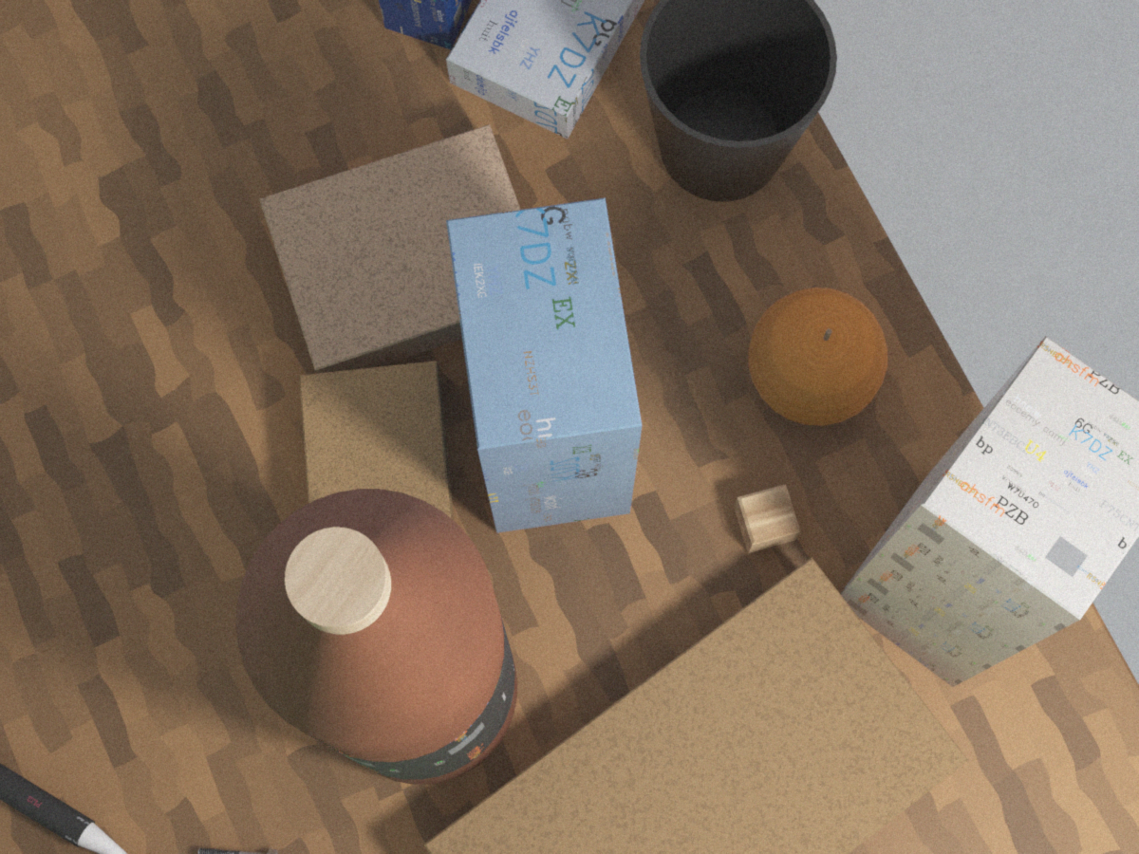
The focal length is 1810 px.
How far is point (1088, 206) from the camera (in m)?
1.59
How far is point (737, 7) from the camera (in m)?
0.84
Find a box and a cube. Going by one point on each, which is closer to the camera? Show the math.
Box: pixel (547, 362), depth ≈ 70.0 cm
Cube: pixel (766, 518), depth ≈ 83.3 cm
Compare the depths: 70.0 < 83.3
Answer: box
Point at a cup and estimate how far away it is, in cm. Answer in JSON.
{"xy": [734, 87], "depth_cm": 90.5}
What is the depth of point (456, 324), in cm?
85.4
